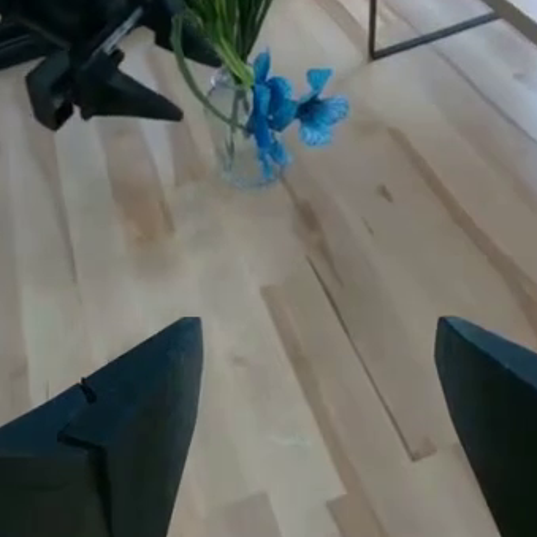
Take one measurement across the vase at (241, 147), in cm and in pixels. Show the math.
Physical size ≈ 9.8 cm
Opposite edges: (212, 78), (258, 187)
Size in the image = √((258 - 212)² + (187 - 78)²) = 118 px
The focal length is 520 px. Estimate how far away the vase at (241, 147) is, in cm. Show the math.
Distance = focal length × physical size / size in the image = 520 × 9.8 / 118 = 43.2 cm
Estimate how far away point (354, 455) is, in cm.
31.4
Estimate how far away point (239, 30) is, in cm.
35.4
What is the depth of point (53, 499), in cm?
5.0
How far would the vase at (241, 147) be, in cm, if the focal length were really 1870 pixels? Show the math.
Distance = focal length × physical size / size in the image = 1870 × 9.8 / 118 = 155.3 cm
